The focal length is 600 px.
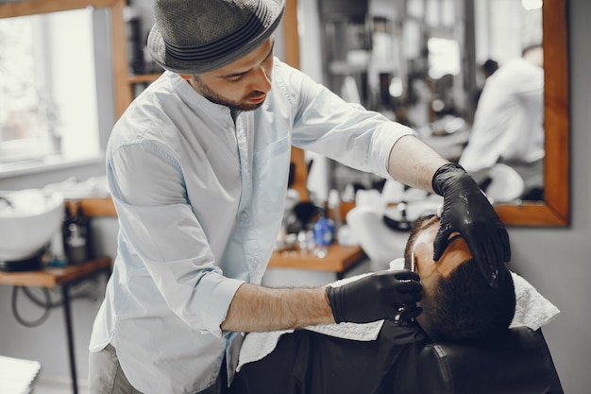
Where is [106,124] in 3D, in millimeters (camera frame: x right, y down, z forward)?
(-1093, -420, 3480)

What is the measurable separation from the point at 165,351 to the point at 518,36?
2.21 m

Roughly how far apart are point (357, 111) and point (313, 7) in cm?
152

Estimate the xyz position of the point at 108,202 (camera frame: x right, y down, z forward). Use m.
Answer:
(-1.03, 0.03, 3.30)

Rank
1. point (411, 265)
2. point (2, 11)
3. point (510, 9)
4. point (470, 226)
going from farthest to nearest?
point (2, 11) → point (510, 9) → point (411, 265) → point (470, 226)

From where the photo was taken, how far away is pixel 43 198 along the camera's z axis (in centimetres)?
319

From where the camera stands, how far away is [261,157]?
1506mm

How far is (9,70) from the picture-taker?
12.9 ft

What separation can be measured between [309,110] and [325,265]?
3.59ft

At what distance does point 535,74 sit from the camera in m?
2.67

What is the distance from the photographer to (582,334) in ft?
8.33

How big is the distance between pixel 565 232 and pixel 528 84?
740 mm

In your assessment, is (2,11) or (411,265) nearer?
(411,265)

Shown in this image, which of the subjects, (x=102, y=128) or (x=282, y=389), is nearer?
(x=282, y=389)

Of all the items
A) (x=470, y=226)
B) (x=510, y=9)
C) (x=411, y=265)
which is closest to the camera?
(x=470, y=226)

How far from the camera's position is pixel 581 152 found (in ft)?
7.89

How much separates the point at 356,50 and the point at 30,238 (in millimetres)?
1844

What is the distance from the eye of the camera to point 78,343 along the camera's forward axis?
137 inches

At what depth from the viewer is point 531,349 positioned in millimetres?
1128

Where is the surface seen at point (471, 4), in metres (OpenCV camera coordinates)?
(0.87, -0.95, 2.97)

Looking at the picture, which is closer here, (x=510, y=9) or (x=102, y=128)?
(x=510, y=9)

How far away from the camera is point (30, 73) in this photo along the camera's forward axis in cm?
397

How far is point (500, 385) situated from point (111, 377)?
94cm
